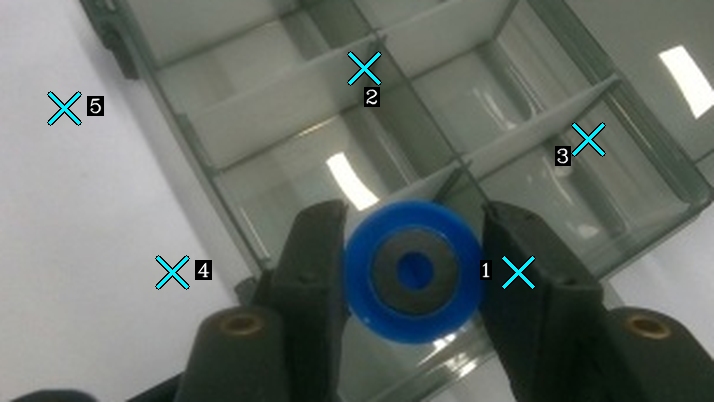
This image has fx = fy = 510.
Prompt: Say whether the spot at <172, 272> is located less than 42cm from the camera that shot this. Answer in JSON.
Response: {"answer": true}

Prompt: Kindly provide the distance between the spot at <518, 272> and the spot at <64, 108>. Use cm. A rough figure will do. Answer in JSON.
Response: {"answer_cm": 17}

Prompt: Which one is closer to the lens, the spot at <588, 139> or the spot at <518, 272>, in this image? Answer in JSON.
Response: {"answer": "spot at <518, 272>"}

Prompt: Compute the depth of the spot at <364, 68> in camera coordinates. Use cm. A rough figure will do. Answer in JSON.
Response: {"answer_cm": 17}

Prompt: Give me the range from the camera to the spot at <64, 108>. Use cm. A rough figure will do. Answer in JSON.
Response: {"answer_cm": 18}

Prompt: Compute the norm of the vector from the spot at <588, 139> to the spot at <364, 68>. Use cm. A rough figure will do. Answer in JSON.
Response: {"answer_cm": 9}

